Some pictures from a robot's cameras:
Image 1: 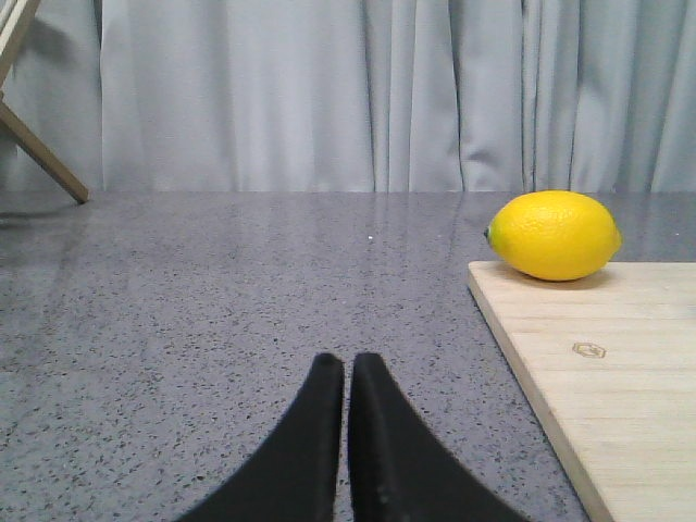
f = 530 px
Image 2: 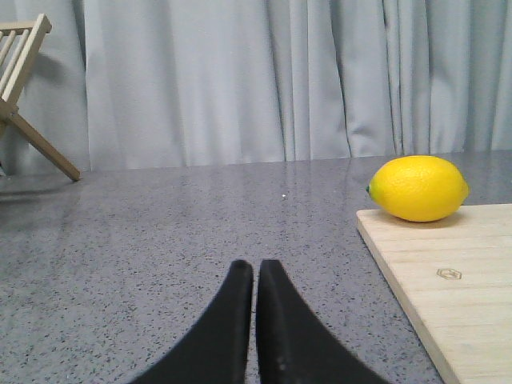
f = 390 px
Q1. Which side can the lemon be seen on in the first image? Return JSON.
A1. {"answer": "right"}

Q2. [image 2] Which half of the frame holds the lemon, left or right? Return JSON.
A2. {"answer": "right"}

